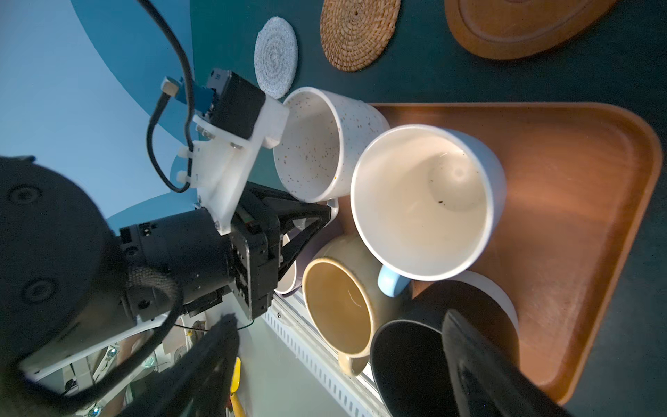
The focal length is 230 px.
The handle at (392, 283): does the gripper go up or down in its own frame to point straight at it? To aim directly at the handle at (392, 283), the end effector must shift, in its own frame, down.
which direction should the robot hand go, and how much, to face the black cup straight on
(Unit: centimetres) 5.8 cm to the right and 10.5 cm down should do it.
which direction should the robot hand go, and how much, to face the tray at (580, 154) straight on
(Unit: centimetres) 16.6 cm to the right and 3.8 cm up should do it.
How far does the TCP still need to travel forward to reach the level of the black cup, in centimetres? 4.6 cm in the pointing direction.
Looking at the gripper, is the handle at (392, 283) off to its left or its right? For the handle at (392, 283), it's right.
